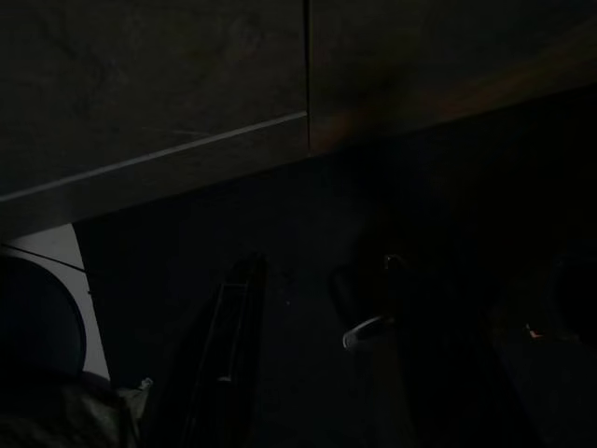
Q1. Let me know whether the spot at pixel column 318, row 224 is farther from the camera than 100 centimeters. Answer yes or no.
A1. No

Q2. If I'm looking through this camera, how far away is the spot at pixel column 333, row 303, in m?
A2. 0.710 meters

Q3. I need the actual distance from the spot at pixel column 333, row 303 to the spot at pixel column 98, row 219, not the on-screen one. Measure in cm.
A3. 46.8 centimeters

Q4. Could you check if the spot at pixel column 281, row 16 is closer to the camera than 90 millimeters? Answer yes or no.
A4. No

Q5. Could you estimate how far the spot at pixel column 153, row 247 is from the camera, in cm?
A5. 70.9 centimeters

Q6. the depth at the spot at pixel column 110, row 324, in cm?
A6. 72.4 centimeters

